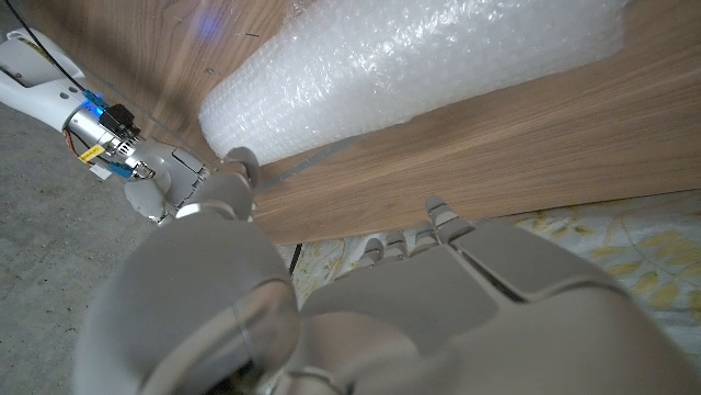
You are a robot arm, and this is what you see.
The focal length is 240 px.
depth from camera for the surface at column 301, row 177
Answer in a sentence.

Measured from the camera, the surface at column 301, row 177 is 55.5 cm away.

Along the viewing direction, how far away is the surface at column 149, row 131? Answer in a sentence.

Looking through the camera, the surface at column 149, row 131 is about 59.8 cm away.

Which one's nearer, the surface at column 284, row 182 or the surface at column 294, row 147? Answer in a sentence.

Between the surface at column 284, row 182 and the surface at column 294, row 147, the one that comes first in depth is the surface at column 294, row 147.

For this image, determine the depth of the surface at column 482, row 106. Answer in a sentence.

By my estimate, the surface at column 482, row 106 is 31.3 cm from the camera.

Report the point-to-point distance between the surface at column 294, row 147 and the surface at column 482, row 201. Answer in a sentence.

Measured point to point, the surface at column 294, row 147 and the surface at column 482, row 201 are 34.2 cm apart.

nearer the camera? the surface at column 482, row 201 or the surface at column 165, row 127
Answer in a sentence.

Of the surface at column 482, row 201 and the surface at column 165, row 127, the one in front from the camera's view is the surface at column 482, row 201.

